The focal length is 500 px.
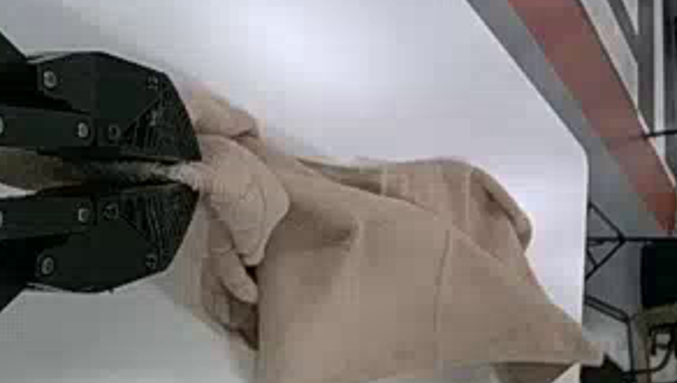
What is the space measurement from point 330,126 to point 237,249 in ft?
0.514

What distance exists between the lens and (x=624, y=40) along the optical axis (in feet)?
15.348

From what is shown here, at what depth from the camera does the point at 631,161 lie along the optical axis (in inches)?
180.26

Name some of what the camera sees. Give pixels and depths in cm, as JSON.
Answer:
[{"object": "towel", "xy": [365, 279], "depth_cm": 42.5}]

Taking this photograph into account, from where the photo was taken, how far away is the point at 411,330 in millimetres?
463

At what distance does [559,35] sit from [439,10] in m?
3.179

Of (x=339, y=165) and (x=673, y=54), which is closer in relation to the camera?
(x=339, y=165)

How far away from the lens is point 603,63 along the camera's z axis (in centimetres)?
408.0

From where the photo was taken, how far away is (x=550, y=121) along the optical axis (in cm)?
84.7

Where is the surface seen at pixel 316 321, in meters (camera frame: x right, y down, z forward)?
(-0.016, 0.100, 0.392)

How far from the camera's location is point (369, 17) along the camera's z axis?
501 mm

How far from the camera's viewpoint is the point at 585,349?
22.40 inches

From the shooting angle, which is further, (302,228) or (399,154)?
(399,154)

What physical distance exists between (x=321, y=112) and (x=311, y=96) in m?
0.017

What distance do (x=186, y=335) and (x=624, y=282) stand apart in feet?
15.241

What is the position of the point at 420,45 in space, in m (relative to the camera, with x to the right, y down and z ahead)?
(0.095, -0.168, 0.566)

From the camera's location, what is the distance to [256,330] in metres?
0.377

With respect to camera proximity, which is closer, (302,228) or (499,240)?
(302,228)
